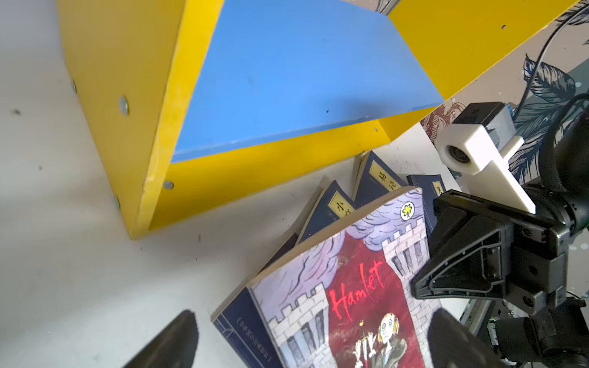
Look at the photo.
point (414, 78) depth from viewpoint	42.9 centimetres
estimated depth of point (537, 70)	54.6 centimetres
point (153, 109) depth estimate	12.4 centimetres
